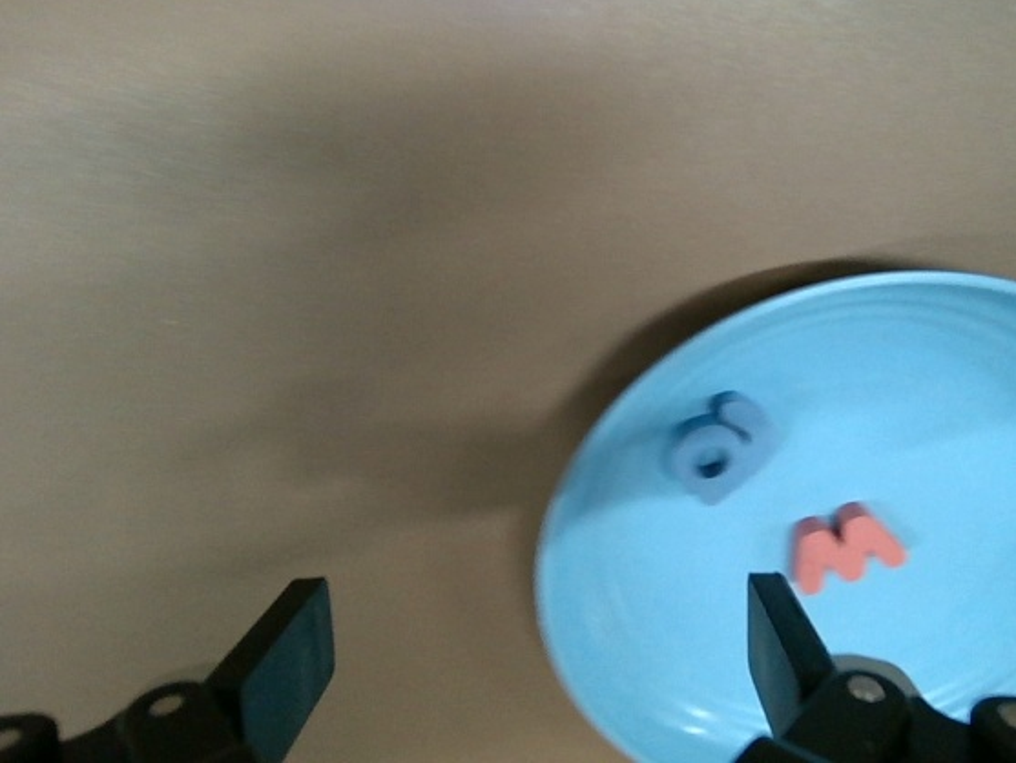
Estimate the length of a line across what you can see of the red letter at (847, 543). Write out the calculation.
Real span ≈ 3.2 cm
Edge pixels: (790, 563), (888, 530)
Span in pixels = √((888 - 790)² + (563 - 530)²) = 103 px
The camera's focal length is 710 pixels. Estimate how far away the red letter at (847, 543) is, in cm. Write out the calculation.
Distance = focal length × real span / span in pixels = 710 × 3.2 / 103 = 22.1 cm
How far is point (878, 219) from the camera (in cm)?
19.3
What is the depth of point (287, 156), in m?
0.19
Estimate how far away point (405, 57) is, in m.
0.18
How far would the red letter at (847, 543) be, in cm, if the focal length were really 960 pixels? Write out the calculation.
Distance = focal length × real span / span in pixels = 960 × 3.2 / 103 = 29.8 cm
